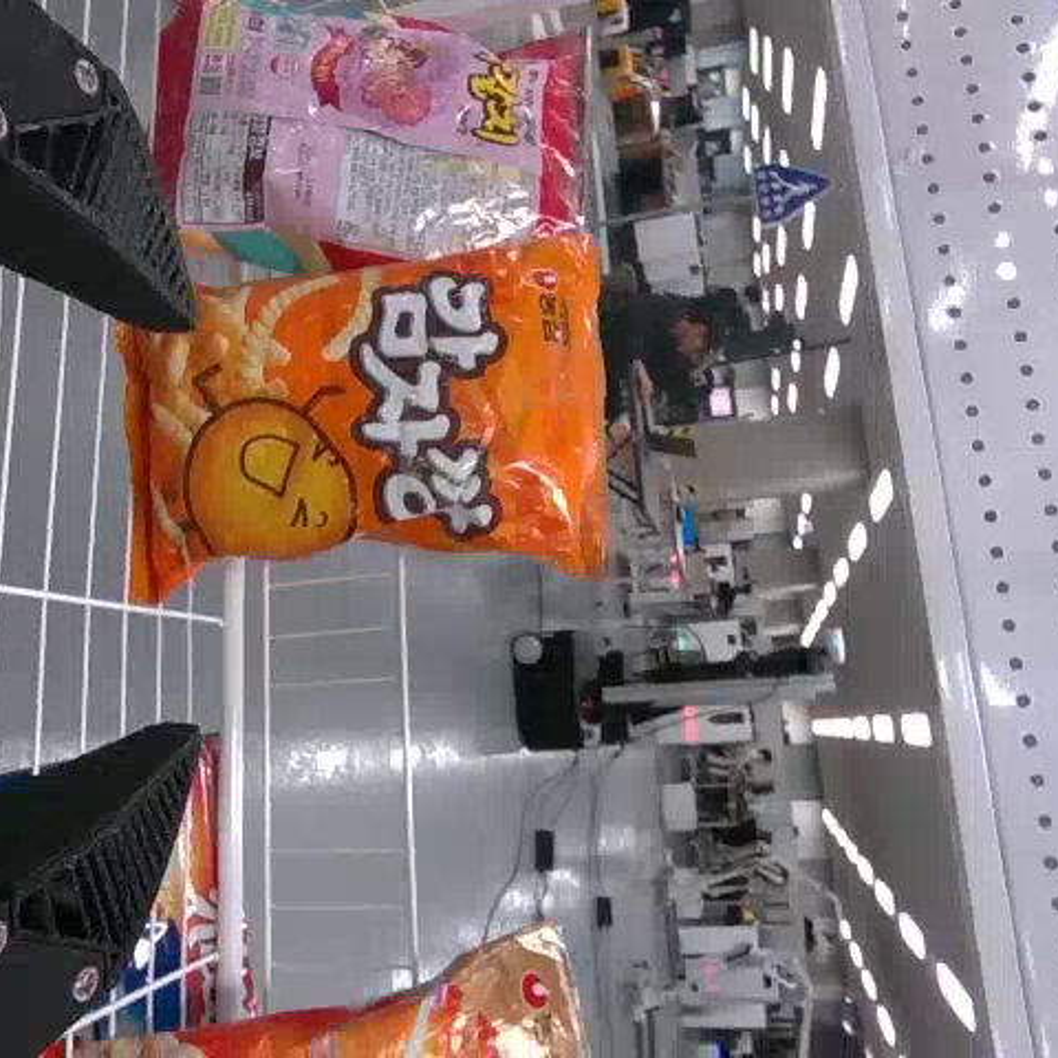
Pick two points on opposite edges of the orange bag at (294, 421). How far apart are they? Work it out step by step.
Real size: about 22.0 cm
Opposite edges: (127, 432), (603, 403)
Apparent size = sqrt((603 - 127)^2 + (432 - 403)^2) = 477 px
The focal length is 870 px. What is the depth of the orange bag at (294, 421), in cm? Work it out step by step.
Depth = focal length * real size / apparent size = 870 * 22.0 / 477 = 40.1 cm
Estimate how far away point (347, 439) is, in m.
0.39
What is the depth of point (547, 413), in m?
0.40
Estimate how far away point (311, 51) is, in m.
0.43
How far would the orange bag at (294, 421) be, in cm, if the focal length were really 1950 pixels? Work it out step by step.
Depth = focal length * real size / apparent size = 1950 * 22.0 / 477 = 89.9 cm
